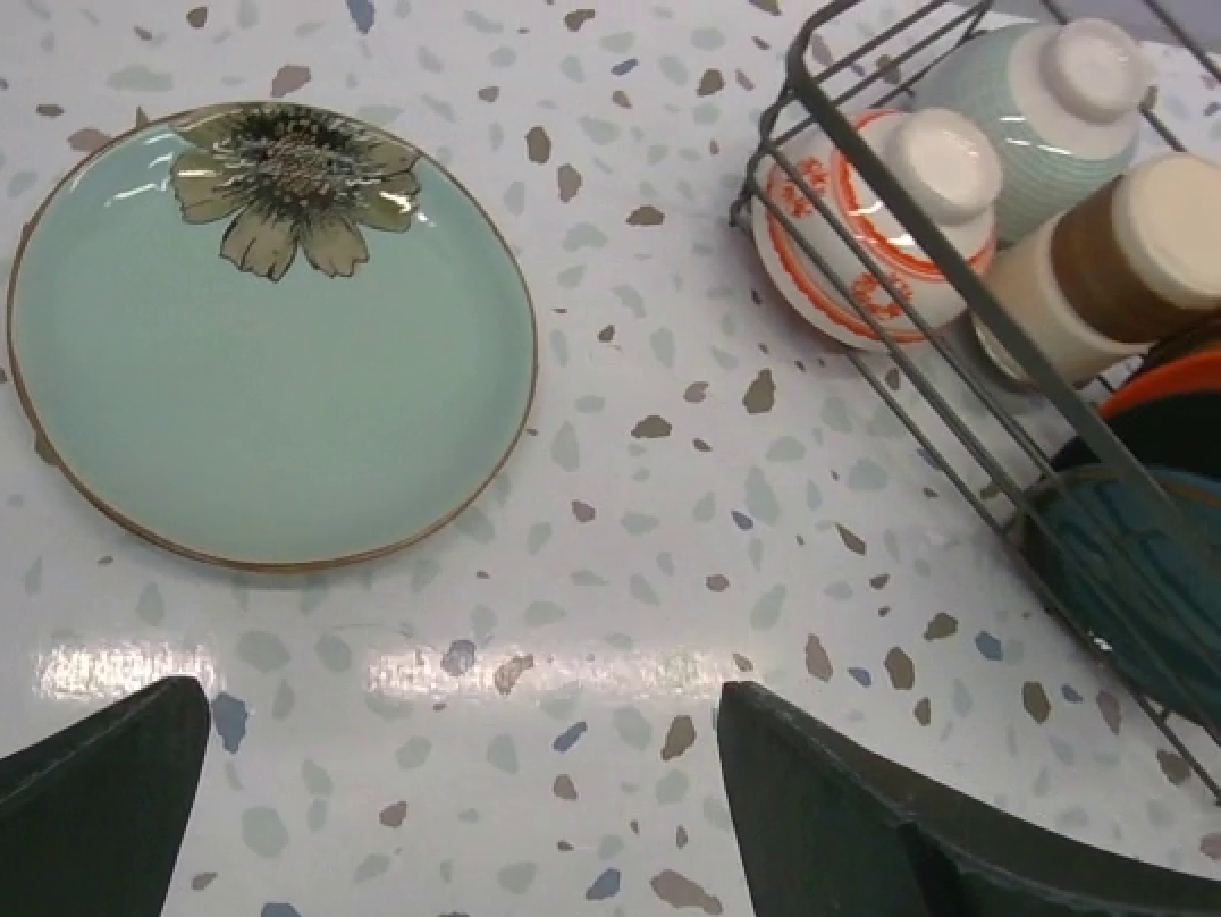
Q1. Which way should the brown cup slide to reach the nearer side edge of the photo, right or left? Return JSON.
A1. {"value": "right"}

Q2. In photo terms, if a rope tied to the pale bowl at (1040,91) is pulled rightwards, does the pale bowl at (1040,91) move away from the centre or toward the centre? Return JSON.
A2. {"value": "away from the centre"}

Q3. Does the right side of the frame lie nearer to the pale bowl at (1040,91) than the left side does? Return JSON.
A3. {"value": "yes"}

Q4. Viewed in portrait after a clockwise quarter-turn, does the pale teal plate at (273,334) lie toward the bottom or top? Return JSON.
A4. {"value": "top"}

